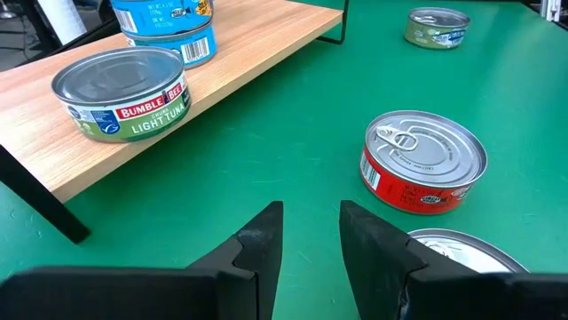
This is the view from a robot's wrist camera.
Which of the two, point x=58, y=18 or point x=28, y=114, is further from the camera?

point x=58, y=18

Estimate how far from the lens point x=503, y=209 is. I need it in meters. Round it. Leave out the unit.

0.21

Which is nearer to us in this shot, point x=486, y=50 or point x=59, y=227?

point x=59, y=227

